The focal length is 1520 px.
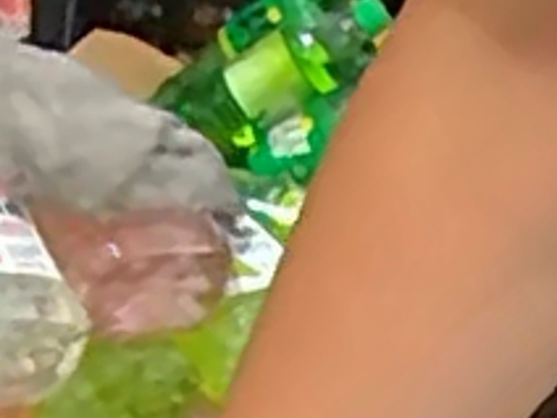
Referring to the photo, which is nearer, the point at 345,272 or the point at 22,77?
the point at 345,272

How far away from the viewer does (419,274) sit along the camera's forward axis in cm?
37.1

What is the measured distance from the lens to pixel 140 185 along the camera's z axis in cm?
84.2

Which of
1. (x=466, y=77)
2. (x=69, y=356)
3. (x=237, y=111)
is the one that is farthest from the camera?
(x=237, y=111)

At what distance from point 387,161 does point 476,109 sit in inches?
1.04

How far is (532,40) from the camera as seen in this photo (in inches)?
13.88

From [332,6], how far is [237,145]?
132 mm

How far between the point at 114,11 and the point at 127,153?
1.864ft

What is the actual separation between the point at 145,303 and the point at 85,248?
0.050m

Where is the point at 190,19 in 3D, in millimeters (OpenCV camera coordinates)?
(-78, -168, 1366)

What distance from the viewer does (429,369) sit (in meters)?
0.377

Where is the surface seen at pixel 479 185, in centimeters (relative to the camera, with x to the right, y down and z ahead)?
(4.6, -0.5, 36.3)

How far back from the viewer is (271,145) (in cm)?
111.7

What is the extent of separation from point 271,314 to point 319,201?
0.031 m

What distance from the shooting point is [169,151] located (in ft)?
2.833

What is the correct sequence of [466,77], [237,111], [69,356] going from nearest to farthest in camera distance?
[466,77] → [69,356] → [237,111]

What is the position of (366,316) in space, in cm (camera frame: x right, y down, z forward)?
(2.1, 2.6, 37.5)

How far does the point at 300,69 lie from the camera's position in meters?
1.122

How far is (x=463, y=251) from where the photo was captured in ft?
1.209

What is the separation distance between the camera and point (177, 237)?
2.758ft

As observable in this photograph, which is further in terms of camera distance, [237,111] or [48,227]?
[237,111]

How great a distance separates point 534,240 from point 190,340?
0.520 m

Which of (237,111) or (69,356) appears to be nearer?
(69,356)
